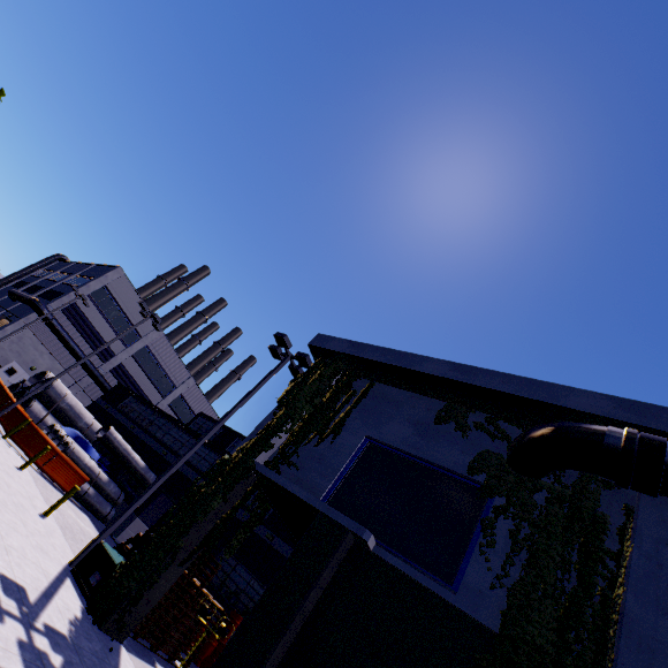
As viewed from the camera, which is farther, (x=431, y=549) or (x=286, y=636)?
(x=431, y=549)

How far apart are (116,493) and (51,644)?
68.0ft

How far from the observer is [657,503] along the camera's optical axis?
771 cm

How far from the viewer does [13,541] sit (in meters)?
8.61

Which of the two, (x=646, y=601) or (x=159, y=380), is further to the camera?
(x=159, y=380)

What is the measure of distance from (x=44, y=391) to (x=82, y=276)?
2055 cm

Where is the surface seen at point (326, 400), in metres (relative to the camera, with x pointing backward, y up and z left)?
(-13.48, -2.39, 0.28)

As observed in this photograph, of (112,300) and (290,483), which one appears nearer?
(290,483)

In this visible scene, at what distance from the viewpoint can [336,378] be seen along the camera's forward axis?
14350 millimetres

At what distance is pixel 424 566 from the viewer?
28.1ft

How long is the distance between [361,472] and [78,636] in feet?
23.6

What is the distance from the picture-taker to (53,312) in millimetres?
34919

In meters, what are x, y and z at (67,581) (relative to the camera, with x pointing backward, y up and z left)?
(-9.60, -6.39, 6.91)

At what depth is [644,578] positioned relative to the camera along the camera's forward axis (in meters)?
6.86

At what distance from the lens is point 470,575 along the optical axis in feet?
26.4

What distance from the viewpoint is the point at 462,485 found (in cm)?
979

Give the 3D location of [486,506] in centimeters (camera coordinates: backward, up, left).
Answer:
(-914, -414, -367)

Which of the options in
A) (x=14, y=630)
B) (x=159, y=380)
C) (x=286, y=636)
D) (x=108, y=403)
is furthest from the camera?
(x=159, y=380)

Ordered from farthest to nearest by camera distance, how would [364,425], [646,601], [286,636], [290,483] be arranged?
[364,425] > [290,483] > [286,636] > [646,601]

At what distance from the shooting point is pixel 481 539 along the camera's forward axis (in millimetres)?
8537

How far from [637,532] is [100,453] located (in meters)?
34.0

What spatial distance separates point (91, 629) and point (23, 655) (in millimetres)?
3580

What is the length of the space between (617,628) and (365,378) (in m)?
8.88
